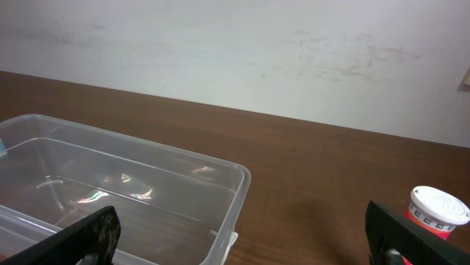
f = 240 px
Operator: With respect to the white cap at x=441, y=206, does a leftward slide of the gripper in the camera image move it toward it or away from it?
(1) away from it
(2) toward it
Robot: 1
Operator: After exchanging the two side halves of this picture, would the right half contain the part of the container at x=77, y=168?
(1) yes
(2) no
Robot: 1
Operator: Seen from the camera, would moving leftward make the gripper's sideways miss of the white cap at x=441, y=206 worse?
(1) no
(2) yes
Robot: 2
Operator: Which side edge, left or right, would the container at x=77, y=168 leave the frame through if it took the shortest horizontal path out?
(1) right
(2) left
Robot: 2
